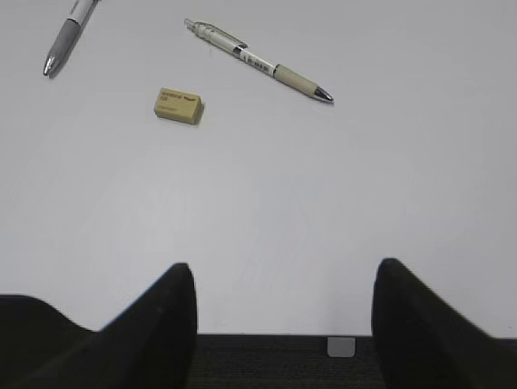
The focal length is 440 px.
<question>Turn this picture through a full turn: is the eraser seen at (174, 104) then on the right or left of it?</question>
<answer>Left</answer>
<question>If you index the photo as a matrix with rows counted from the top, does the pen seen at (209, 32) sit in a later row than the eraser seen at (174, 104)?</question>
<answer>No</answer>
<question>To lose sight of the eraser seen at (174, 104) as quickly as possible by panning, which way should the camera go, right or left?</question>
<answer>Right</answer>
